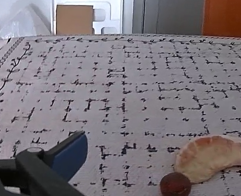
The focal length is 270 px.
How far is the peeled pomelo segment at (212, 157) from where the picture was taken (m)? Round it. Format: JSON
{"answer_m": 0.23}
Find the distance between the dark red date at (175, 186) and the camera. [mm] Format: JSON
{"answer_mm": 201}
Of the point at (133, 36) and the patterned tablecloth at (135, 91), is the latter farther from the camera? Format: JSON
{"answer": false}
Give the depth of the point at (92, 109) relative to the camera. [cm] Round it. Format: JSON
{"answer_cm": 31}
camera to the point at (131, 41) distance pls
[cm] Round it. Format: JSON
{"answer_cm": 48}
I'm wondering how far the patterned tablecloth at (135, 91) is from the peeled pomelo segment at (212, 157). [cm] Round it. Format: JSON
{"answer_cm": 14}
